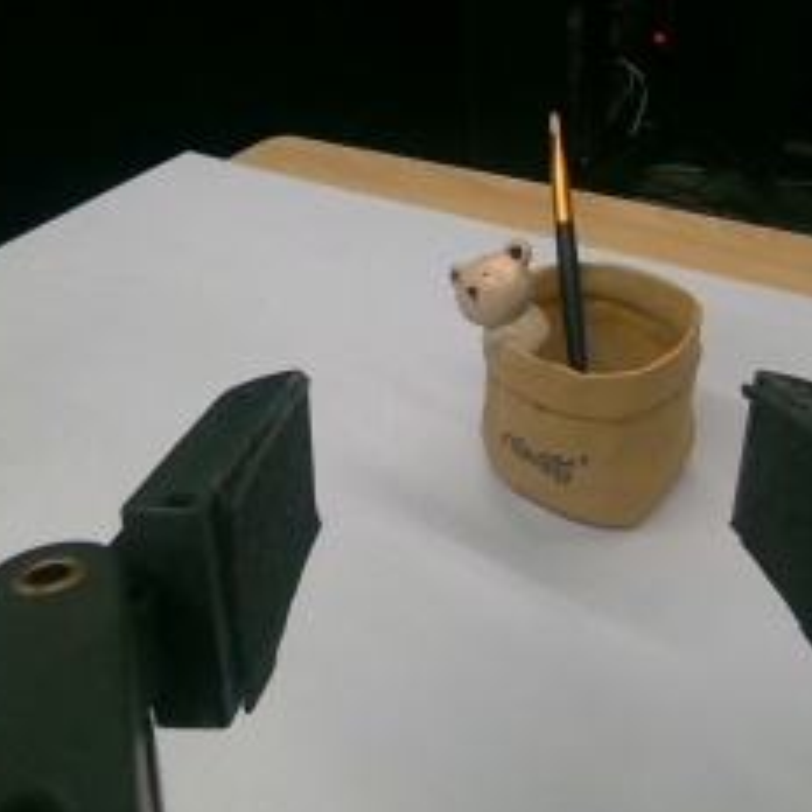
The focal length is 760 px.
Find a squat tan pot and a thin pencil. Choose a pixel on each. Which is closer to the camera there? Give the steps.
Squat tan pot: at (589, 432), depth: about 26.2 cm
Thin pencil: at (568, 271), depth: about 29.1 cm
Depths: 26.2 < 29.1
Answer: squat tan pot
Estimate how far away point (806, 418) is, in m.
0.088
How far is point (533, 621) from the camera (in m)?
0.271
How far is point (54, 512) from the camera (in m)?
0.344
